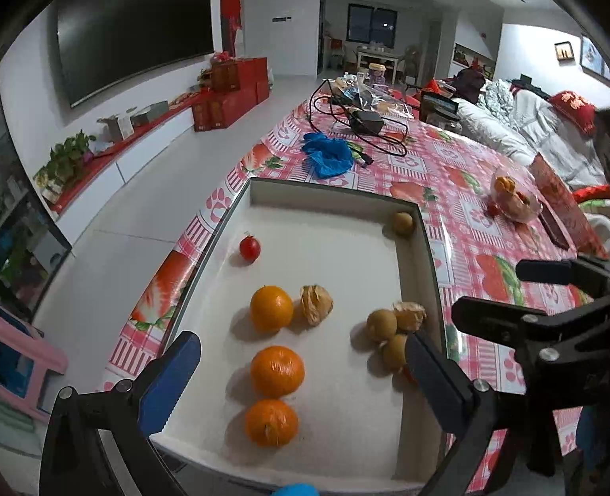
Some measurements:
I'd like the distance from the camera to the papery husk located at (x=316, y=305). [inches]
Estimated at 7.3 inches.
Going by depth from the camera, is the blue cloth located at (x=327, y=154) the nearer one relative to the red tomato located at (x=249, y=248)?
Nope
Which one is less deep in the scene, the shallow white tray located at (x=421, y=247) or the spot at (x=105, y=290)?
I'd say the shallow white tray located at (x=421, y=247).
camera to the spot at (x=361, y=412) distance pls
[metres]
0.150 metres.
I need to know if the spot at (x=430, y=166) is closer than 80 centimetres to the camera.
Yep
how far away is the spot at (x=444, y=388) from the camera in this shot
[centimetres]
Estimated at 6.3 centimetres.
